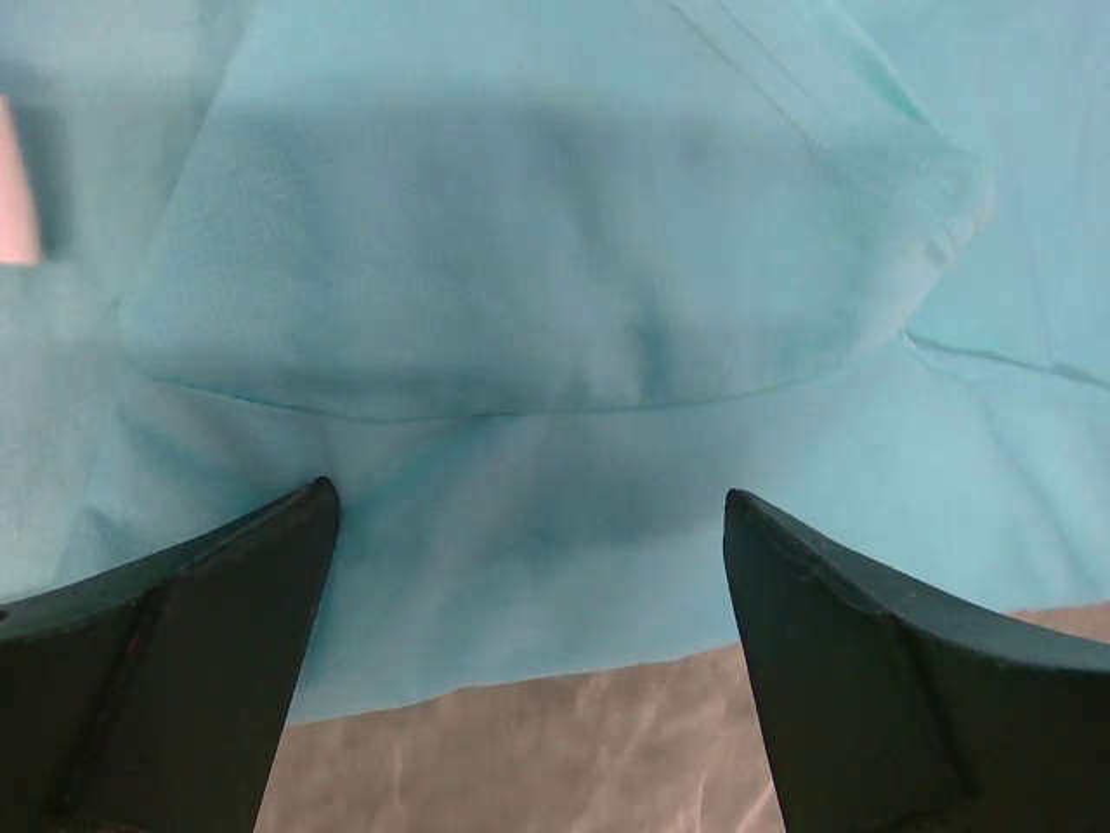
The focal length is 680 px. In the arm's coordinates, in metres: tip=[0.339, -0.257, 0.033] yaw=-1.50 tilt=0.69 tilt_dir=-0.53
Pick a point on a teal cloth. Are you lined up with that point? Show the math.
Teal cloth: at (522, 261)
Going straight down, the gripper lands at: (495, 469)
Error right in the picture ≈ 0.008 m
Error up in the picture ≈ 0.050 m
Picture right, in the arm's axes = (cos(yaw), sin(yaw)) = (cos(-1.50), sin(-1.50)) = (0.071, -0.997)
Picture up, in the arm's axes = (-sin(yaw), cos(yaw)) = (0.997, 0.071)
Move = error right × picture right + error up × picture up = 0.008 × (0.071, -0.997) + 0.050 × (0.997, 0.071) = (0.050, -0.004) m
Goal = tip + move = (0.339, -0.257) + (0.050, -0.004) = (0.389, -0.261) m
Distance to move = √(0.050² + (-0.004)²) = 0.050 m
Lined up (within 0.02 m)? 0.050 ≥ 0.02, so no
